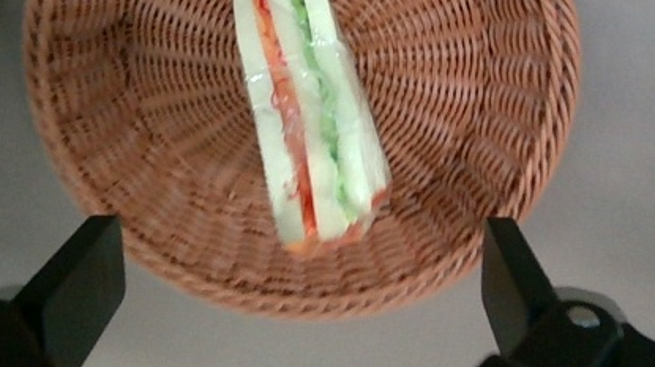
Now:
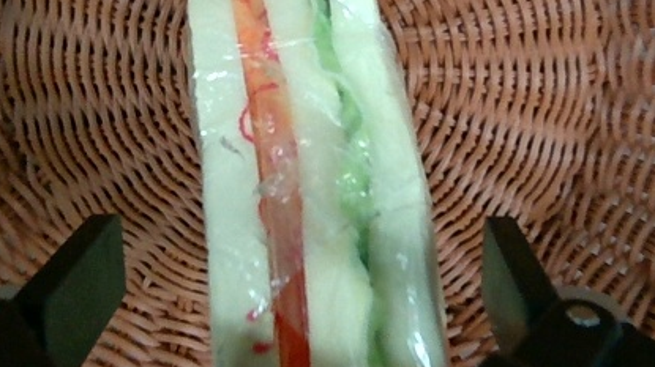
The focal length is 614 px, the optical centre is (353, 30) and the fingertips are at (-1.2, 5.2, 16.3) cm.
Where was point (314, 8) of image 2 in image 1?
[302, 36]
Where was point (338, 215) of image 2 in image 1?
[320, 137]
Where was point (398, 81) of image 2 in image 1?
[350, 70]
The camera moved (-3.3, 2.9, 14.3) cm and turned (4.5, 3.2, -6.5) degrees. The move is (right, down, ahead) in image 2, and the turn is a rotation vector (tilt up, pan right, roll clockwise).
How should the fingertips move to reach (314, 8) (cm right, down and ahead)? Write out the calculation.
Same point in image 1: (302, 36)
Lens distortion: small
With the camera's turn undone = (302, 36) rotated by (-4.5, -3.2, 6.5) degrees = (264, 77)
Disparity in y = 77 − 8 = 69 px
Pixels from centre = 77 − 30 = 47 px
Depth = (focal length × move down − pixels from centre × move ahead) / disparity = (614 × 2.9 − 47 × 14.3) / 69 = (1780.6 − 672.1) / 69 = 1108.5 / 69 = 16.1 cm
Right of the camera = (x − centre x) × depth / focal length = (314 − 353) × 16.1 / 614 = -1.0 cm
Down from the camera = (y − centre y) × depth / focal length = (8 − 30) × 16.1 / 614 = -0.6 cm
Offset = (right, down, depth) − fingertips = (-1.0, -0.6, 16.1) − (-1.2, 5.2, 16.3) = (0.2, -5.8, -0.2) cm
Between the fingers? no
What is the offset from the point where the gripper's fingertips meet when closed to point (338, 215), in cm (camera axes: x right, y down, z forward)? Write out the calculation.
Same point in image 1: (320, 137)
Lens distortion: small
With the camera's turn undone = (320, 137) rotated by (-4.5, -3.2, 6.5) degrees = (270, 182)
Disparity in x = 270 − 338 = -68 px
Pixels from centre = 270 − 353 = -83 px
Depth = (focal length × move right − pixels from centre × move ahead) / disparity = (614 × (-3.3) − (-83) × 14.3) / (-68) = (-2026.2 − (-1186.9)) / (-68) = -839.3 / (-68) = 12.3 cm
Right of the camera = (x − centre x) × depth / focal length = (338 − 353) × 12.3 / 614 = -0.3 cm
Down from the camera = (y − centre y) × depth / focal length = (215 − 30) × 12.3 / 614 = 3.7 cm
Offset = (right, down, depth) − fingertips = (-0.3, 3.7, 12.3) − (-1.2, 5.2, 16.3) = (0.9, -1.5, -4.0) cm
Between the fingers? no
